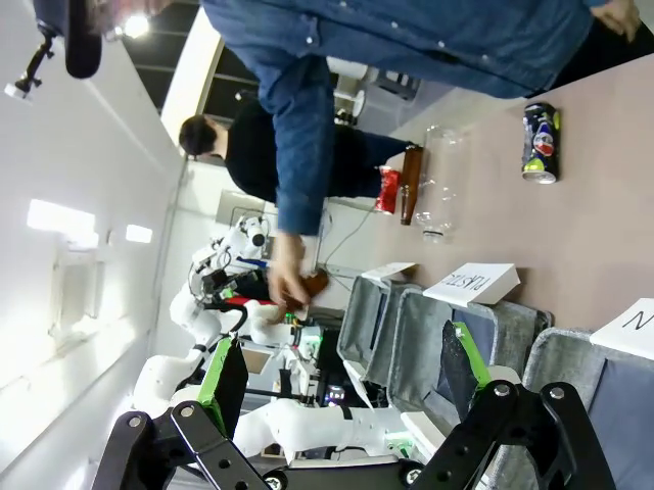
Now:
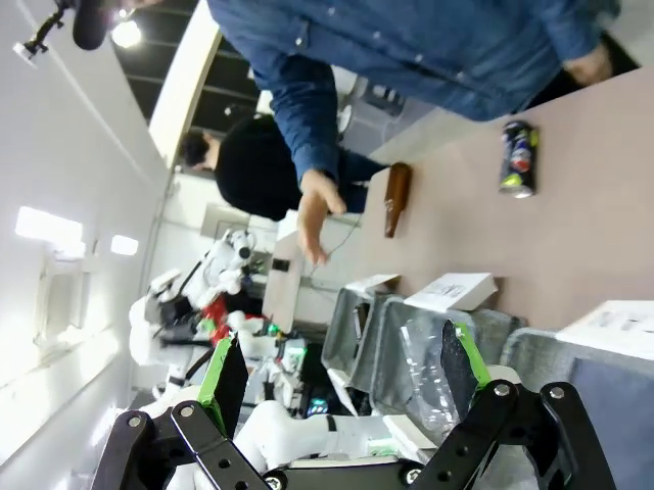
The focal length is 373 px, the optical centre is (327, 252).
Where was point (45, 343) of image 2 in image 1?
[60, 334]
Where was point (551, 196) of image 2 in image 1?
[577, 183]
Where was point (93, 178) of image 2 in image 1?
[105, 168]
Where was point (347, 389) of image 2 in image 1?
[363, 382]
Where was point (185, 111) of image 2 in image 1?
[197, 99]
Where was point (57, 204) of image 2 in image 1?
[69, 196]
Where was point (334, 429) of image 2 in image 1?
[351, 419]
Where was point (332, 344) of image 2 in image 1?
[348, 334]
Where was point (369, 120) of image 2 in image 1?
[382, 105]
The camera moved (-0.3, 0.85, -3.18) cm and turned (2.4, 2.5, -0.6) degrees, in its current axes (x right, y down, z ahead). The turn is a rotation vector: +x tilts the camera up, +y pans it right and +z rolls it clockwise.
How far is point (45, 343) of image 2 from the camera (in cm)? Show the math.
Same point in image 1: (60, 334)
Lens distortion: too large to triangulate
Estimated depth: about 216.2 cm
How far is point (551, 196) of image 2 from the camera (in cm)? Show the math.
Same point in image 1: (577, 183)
Lens distortion: too large to triangulate
Estimated depth: about 46.2 cm
